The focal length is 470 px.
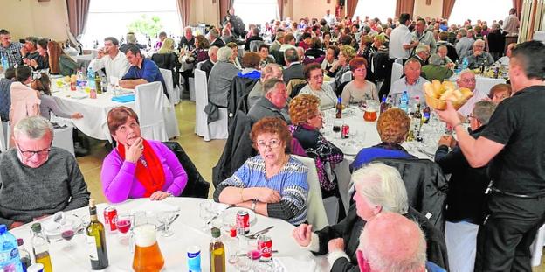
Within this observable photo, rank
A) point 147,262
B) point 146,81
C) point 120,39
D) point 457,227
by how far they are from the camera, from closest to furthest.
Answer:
point 147,262, point 457,227, point 146,81, point 120,39

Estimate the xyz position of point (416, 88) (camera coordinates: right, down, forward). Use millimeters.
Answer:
(1450, -476, 4707)

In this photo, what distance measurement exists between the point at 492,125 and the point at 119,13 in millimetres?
10470

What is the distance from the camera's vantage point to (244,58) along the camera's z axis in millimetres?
5531

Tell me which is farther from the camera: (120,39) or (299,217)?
(120,39)

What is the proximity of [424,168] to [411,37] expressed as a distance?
258 inches

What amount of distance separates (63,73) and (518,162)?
6.05m

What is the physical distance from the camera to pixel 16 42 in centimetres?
886

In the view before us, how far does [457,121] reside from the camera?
7.29 feet

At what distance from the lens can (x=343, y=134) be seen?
362cm

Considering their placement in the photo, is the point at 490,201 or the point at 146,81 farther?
the point at 146,81

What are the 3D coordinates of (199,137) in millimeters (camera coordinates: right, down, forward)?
(-940, 23, 6008)

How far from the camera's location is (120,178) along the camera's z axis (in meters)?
2.41

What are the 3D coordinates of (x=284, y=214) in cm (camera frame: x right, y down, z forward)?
(6, 39, 231)

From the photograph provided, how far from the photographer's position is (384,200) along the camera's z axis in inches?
72.2

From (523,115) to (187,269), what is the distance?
1646 mm

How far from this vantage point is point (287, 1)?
1661 centimetres

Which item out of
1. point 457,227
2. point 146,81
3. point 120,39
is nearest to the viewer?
point 457,227

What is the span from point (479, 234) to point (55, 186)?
2306mm

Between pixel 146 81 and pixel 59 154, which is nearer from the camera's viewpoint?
pixel 59 154

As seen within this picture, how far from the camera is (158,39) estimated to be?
10.4 m

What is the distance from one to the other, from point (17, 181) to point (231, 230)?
1264mm

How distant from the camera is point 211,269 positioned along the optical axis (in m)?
1.73
